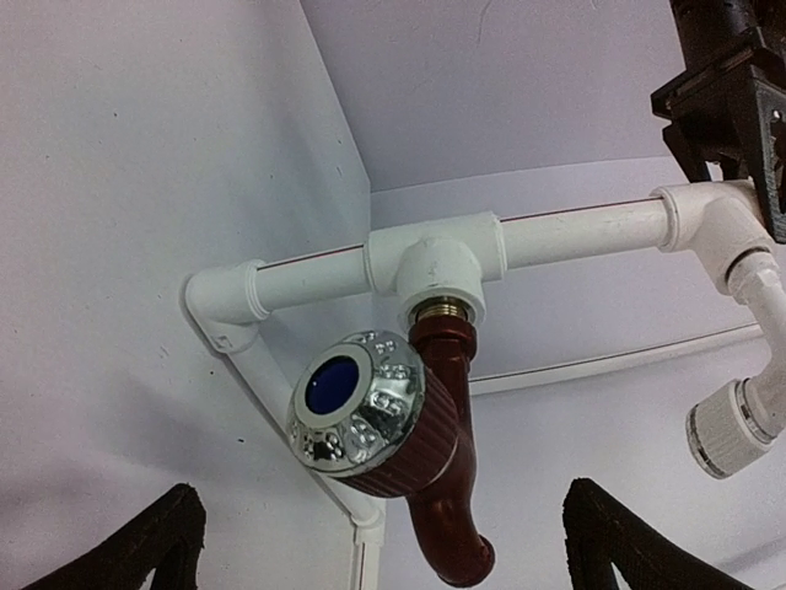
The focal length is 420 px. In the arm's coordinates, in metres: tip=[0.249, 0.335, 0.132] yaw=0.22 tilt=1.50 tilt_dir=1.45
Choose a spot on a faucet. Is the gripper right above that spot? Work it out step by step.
Faucet: pixel (430, 444)
Where the gripper would land: (45, 483)
Offset right in the picture ≈ -0.011 m (measured in the arm's xy plane; from this camera angle, the point appears right of the landing spot)
Offset up in the picture ≈ 0.012 m
Picture right, in the arm's axes = (cos(yaw), sin(yaw)) = (cos(0.22), sin(0.22)) = (0.976, 0.218)
Picture up, in the arm's axes = (-sin(yaw), cos(yaw)) = (-0.218, 0.976)
Move = offset right · picture right + offset up · picture up = -0.011 · (0.976, 0.218) + 0.012 · (-0.218, 0.976) = (-0.013, 0.009) m
Goal = tip + move = (0.249, 0.335) + (-0.013, 0.009) = (0.236, 0.344) m
Distance to move = √((-0.013)² + 0.009²) = 0.016 m
Lined up (within 0.02 m)? 0.016 < 0.02, so yes
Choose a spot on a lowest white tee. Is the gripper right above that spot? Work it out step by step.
Lowest white tee: pixel (436, 266)
Where the gripper would land: (45, 483)
Offset right in the picture ≈ 0.017 m
Offset up in the picture ≈ 0.101 m
Picture right, in the arm's axes = (cos(yaw), sin(yaw)) = (cos(0.22), sin(0.22)) = (0.976, 0.218)
Picture up, in the arm's axes = (-sin(yaw), cos(yaw)) = (-0.218, 0.976)
Move = offset right · picture right + offset up · picture up = 0.017 · (0.976, 0.218) + 0.101 · (-0.218, 0.976) = (-0.005, 0.102) m
Goal = tip + move = (0.249, 0.335) + (-0.005, 0.102) = (0.244, 0.437) m
Distance to move = √((-0.005)² + 0.102²) = 0.102 m
Lined up (within 0.02 m)? 0.102 ≥ 0.02, so no
